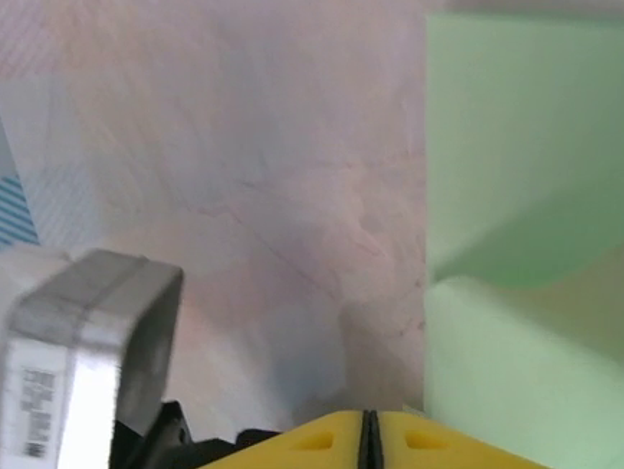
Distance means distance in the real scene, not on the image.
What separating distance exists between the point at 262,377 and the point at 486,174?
0.150 m

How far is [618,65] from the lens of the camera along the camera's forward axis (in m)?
0.085

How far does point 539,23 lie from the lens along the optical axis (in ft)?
0.307

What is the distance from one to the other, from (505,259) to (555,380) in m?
0.028

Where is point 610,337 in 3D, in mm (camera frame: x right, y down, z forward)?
(56, 19, 102)

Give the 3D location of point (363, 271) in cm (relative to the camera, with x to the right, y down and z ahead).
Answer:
(1.4, 1.0, 15.7)

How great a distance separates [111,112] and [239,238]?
111 millimetres

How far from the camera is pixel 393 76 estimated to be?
0.125 meters

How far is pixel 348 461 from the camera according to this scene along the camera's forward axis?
0.236ft

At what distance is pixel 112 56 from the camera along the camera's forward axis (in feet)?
0.824

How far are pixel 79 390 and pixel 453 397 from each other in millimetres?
87

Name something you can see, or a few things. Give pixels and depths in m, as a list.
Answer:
- small grey labelled block (81, 369): 0.113 m

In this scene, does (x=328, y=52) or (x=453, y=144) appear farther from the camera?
(x=328, y=52)

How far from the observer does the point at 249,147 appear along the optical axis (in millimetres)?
184

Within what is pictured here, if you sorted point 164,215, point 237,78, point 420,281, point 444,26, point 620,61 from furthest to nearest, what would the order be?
point 164,215 > point 237,78 > point 420,281 > point 444,26 > point 620,61

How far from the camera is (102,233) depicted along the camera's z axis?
1.159 feet

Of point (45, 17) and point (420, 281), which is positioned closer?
point (420, 281)

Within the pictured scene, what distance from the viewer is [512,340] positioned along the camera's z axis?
121mm
